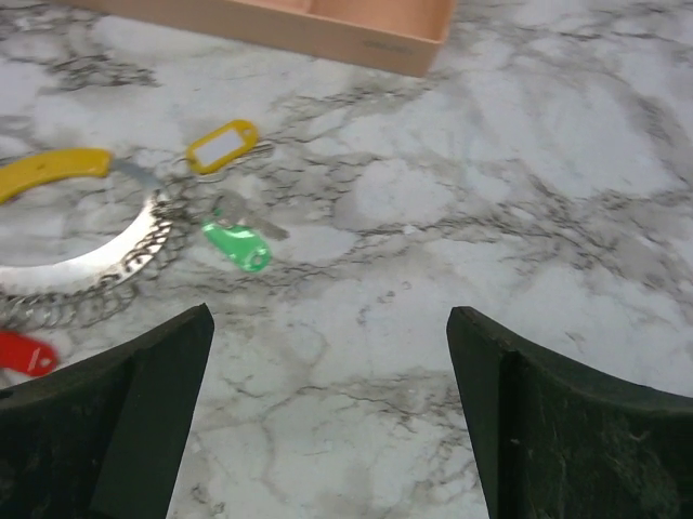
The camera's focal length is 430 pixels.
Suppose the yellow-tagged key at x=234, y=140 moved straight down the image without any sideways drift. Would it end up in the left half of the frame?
yes
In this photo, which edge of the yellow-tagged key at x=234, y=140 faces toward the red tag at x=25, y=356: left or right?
left
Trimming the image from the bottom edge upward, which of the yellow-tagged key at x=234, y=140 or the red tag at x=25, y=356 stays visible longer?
the yellow-tagged key
